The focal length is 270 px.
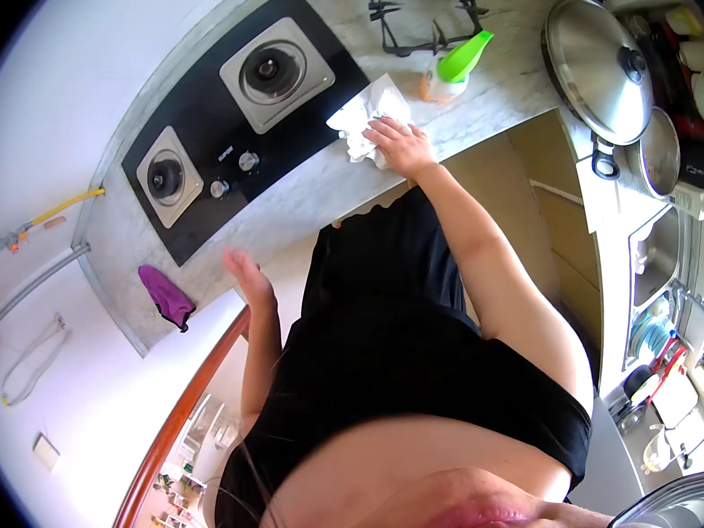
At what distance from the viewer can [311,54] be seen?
447 mm

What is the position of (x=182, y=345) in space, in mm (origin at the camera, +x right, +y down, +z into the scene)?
(-1282, 598, 1701)

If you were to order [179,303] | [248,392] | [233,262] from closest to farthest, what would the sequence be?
[248,392], [233,262], [179,303]

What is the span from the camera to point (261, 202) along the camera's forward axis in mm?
618

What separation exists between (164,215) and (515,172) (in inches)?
62.88

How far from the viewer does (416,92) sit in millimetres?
472

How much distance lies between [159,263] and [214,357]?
0.755 m

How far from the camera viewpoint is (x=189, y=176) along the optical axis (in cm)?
59.2

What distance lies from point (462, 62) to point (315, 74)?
13.17 inches

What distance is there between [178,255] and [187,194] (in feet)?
4.863

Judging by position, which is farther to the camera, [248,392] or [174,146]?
[174,146]

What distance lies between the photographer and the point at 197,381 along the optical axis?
1183mm

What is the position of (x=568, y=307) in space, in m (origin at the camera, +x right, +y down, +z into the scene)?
(1.375, 0.267, 1.319)

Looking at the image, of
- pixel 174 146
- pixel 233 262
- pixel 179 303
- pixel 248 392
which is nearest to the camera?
pixel 248 392

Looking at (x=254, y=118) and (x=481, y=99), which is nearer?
(x=481, y=99)

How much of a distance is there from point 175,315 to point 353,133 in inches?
31.88

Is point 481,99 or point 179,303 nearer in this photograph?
point 481,99

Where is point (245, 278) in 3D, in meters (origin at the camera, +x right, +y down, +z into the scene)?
(-0.186, 0.025, 0.449)

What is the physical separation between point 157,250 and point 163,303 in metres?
0.187

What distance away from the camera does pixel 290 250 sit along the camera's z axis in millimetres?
1470

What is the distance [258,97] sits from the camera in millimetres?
499

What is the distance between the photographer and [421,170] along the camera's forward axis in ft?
1.564

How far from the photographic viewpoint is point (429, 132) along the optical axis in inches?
19.55
